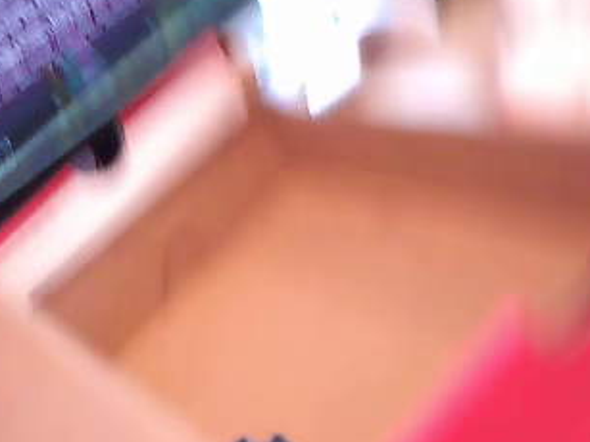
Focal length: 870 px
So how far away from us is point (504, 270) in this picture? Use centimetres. 44.0 cm.
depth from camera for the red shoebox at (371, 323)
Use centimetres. That's 45.5 cm.
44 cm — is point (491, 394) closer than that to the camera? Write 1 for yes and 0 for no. 1
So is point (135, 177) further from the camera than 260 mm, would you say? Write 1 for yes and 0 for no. 1
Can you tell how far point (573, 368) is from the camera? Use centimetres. It's about 25.2 cm away.
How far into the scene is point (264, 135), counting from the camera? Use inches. That's 22.1 in.
